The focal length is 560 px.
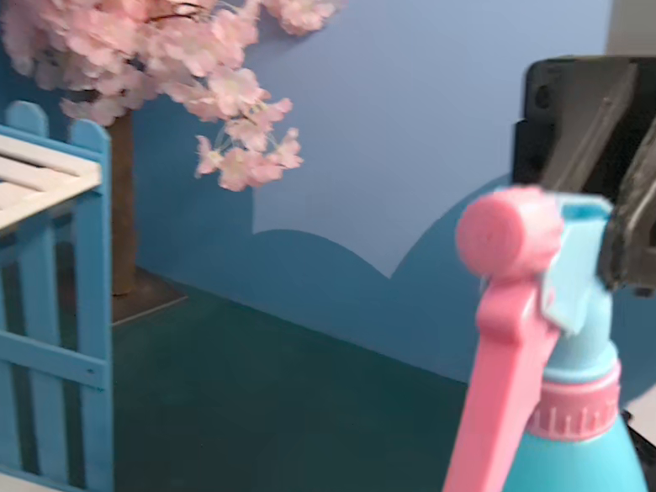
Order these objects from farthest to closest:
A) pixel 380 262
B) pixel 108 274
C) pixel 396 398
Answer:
1. pixel 380 262
2. pixel 396 398
3. pixel 108 274

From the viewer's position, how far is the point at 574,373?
14.1 cm

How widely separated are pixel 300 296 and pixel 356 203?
0.15 m

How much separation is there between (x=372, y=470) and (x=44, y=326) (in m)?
0.30

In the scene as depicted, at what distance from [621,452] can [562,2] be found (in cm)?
58.5

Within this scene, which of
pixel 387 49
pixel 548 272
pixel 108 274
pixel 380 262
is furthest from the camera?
pixel 380 262

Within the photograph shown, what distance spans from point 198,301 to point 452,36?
42.6 cm

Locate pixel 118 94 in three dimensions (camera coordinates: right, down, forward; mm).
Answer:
(-216, -143, 640)

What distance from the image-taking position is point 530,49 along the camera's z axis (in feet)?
2.12

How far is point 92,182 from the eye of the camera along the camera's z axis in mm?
340

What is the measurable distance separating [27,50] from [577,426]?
662 mm

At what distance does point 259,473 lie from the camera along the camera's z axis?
0.50 m

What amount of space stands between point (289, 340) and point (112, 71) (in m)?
0.33

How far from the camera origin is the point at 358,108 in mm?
717

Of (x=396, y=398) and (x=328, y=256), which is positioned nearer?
(x=396, y=398)

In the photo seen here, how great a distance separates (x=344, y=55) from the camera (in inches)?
27.77

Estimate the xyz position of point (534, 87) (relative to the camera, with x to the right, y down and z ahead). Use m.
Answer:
(0.081, -0.056, 0.222)

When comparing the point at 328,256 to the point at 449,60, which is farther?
the point at 328,256

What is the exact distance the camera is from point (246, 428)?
54.6 cm

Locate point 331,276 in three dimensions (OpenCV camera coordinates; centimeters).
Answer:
(0.8, 4.5, 78.5)

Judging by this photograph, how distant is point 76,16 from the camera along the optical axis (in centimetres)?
55.9

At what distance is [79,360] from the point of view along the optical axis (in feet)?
1.31

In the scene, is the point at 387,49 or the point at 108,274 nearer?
the point at 108,274
